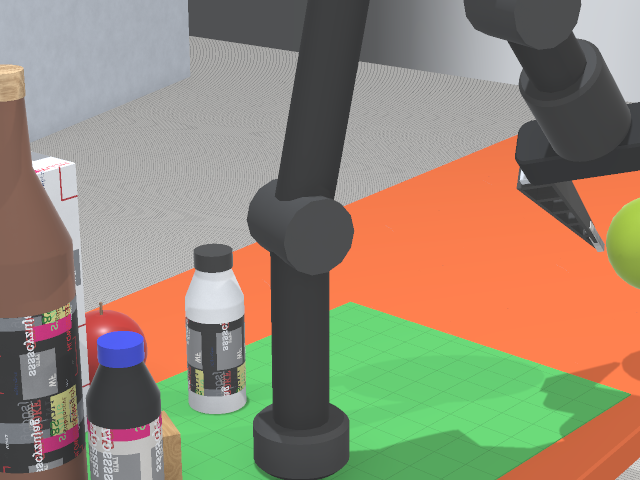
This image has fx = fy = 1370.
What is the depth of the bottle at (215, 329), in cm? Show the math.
Physical size ≈ 13.3 cm
Opposite edges: (213, 244), (217, 413)
Size in pixels = √((217 − 213)² + (413 − 244)²) = 169 px
Distance = focal length × physical size ÷ size in pixels = 1370 × 13.3 ÷ 169 = 107.8 cm
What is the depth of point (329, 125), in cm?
90.1
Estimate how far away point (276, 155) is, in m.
4.851
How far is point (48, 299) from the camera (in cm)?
86.8
